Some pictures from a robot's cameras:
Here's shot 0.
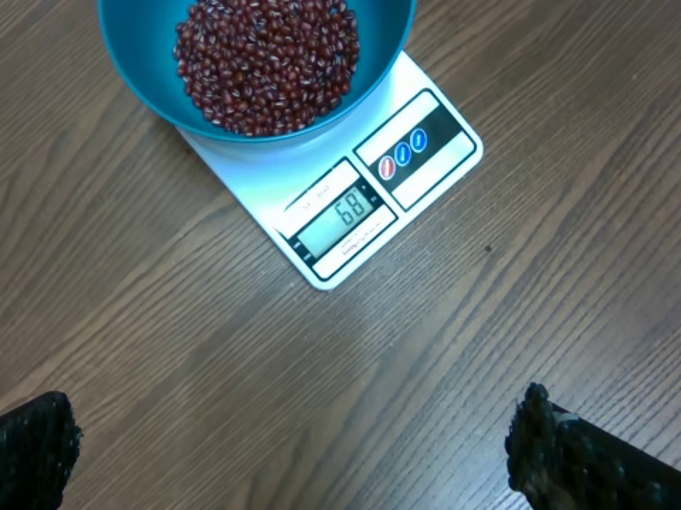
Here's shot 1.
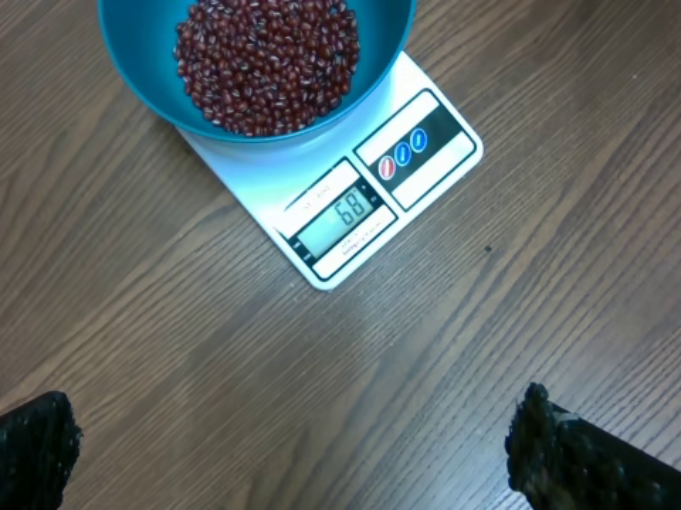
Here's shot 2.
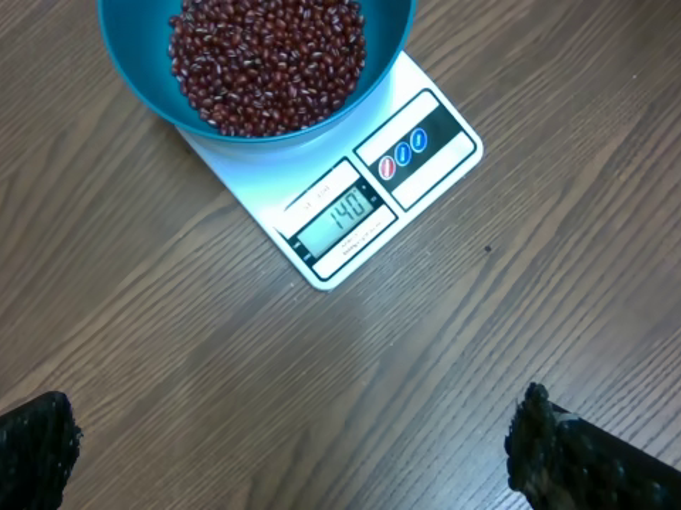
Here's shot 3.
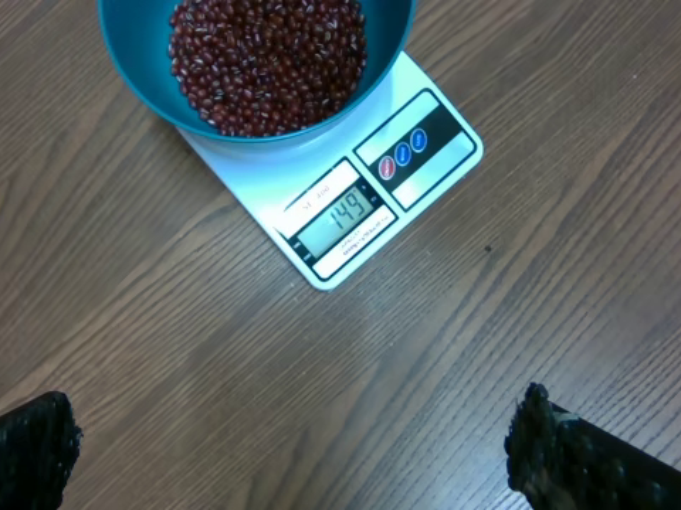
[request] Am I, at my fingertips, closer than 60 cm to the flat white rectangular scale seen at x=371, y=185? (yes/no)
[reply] yes
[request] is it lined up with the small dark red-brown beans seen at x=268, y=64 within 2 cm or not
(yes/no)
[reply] no
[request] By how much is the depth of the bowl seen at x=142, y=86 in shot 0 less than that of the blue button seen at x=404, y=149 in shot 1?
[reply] 6.1 cm
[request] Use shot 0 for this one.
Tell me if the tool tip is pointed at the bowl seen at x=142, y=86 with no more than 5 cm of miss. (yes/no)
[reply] no
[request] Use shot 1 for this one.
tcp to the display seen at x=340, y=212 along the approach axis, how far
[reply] about 22.3 cm
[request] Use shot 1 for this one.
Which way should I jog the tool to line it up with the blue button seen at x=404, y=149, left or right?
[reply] right
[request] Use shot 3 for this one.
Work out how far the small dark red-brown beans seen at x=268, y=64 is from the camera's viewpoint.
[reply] about 28.6 cm
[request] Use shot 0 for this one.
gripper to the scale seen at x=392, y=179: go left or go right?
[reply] right
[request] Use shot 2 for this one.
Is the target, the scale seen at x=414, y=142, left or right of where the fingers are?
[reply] right
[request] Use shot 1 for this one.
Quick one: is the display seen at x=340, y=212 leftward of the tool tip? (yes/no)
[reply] no
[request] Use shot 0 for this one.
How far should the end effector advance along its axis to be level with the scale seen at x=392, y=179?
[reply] about 23.4 cm
